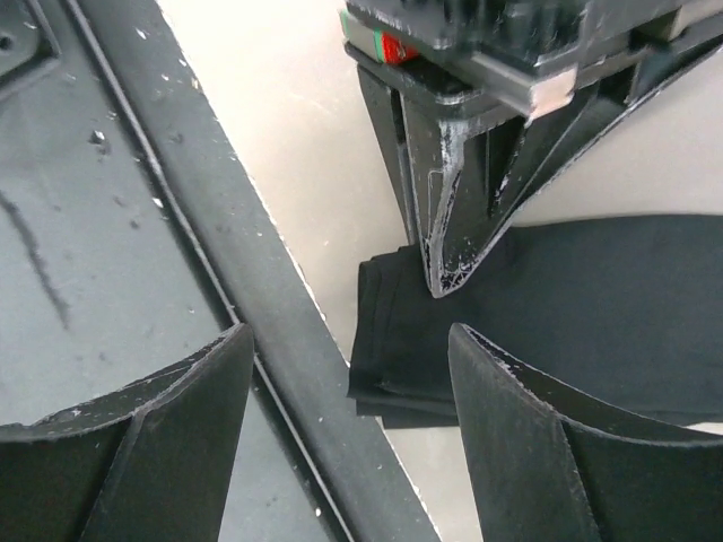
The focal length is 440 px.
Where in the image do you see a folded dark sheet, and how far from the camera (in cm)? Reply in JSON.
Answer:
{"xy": [588, 305], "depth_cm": 18.0}

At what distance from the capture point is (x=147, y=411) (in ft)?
0.253

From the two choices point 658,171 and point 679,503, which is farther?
point 658,171

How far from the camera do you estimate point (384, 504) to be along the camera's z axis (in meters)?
0.193

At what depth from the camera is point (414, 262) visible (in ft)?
0.551

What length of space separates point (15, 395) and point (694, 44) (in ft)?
0.867

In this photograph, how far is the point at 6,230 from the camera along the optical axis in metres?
0.193

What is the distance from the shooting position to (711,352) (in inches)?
6.94

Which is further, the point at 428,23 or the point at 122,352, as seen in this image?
the point at 122,352

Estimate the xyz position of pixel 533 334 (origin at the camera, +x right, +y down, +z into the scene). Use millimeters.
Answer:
(70, 25, 180)

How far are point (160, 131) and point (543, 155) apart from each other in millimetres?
165

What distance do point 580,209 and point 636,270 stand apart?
34mm

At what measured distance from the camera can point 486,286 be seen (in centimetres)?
18.1

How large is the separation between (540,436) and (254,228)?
155mm

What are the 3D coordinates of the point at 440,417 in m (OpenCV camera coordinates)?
(0.032, 0.059, 0.181)

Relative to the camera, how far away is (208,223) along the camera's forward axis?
7.97 inches

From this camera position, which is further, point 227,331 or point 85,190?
point 85,190

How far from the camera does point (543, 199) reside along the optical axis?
181 millimetres
